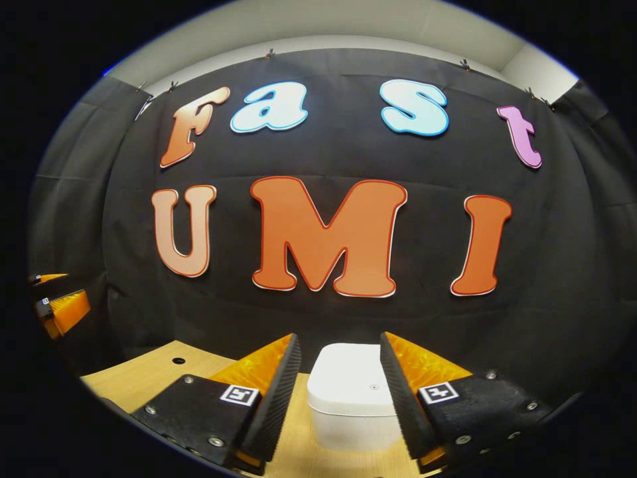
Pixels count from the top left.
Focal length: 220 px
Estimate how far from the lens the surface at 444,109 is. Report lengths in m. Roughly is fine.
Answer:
0.42m or so.
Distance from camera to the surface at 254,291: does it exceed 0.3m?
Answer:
Yes
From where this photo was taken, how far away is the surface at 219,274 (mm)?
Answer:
Close to 493mm.
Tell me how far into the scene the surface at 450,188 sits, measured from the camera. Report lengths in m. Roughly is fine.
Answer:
Approximately 0.41m.
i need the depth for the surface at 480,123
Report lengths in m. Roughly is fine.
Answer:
0.40m, roughly.
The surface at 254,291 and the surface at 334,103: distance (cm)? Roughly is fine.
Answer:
Best guess: 59cm.
